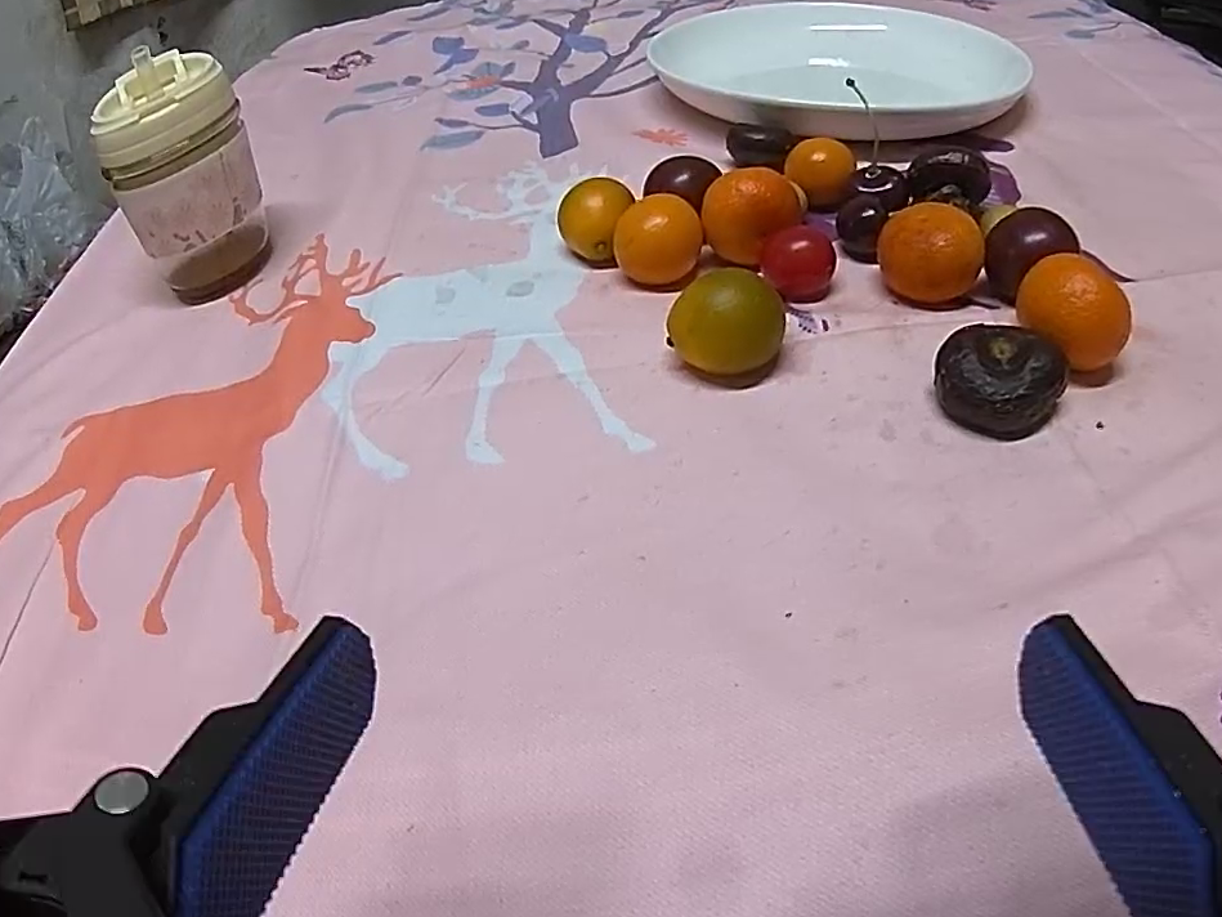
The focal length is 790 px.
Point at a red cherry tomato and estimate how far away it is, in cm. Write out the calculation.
Position in the image: (797, 262)
Opposite edges: (798, 224), (798, 304)
Size in pixels = 304 - 224 = 80 px
Actual size ≈ 3.3 cm
Distance = focal length * actual size / size in pixels = 790 * 3.3 / 80 = 32.6 cm
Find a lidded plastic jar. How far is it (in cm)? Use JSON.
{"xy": [182, 178], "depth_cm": 31.9}
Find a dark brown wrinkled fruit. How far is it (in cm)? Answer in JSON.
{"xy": [999, 380], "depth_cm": 24.7}
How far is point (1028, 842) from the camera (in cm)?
14.5
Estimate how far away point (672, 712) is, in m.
0.185
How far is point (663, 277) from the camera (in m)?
0.328
